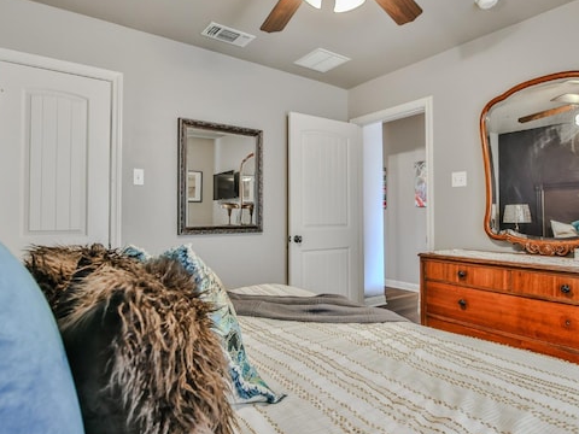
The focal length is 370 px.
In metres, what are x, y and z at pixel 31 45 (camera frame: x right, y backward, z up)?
(-1.71, -2.45, 1.14)

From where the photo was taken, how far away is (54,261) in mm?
742

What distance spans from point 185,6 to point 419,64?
6.77 feet

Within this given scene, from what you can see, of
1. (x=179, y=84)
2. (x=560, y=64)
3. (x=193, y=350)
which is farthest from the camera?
(x=179, y=84)

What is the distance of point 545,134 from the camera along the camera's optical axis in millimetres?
2535

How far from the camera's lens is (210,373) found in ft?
1.77

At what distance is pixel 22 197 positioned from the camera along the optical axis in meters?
2.43

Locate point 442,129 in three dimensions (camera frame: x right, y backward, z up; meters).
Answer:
(1.33, -3.15, 0.76)

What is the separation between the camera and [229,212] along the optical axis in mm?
3274

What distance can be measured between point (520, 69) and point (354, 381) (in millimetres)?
2689

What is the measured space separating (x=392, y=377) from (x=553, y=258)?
1.89 m

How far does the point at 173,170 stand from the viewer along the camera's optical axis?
3.00m

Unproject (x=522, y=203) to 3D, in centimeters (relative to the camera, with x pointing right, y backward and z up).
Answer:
(170, -265, 10)

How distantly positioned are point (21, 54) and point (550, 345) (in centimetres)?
364

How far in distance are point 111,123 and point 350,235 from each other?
2.42 metres

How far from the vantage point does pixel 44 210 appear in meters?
2.50

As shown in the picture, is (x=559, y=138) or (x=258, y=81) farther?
(x=258, y=81)

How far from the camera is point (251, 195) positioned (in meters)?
3.38

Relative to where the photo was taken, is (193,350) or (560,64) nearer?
(193,350)

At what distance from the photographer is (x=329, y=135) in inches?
146

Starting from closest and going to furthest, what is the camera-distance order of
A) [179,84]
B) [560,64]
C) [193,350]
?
[193,350] < [560,64] < [179,84]

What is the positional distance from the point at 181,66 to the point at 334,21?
130 cm

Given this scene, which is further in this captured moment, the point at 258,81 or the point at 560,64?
the point at 258,81
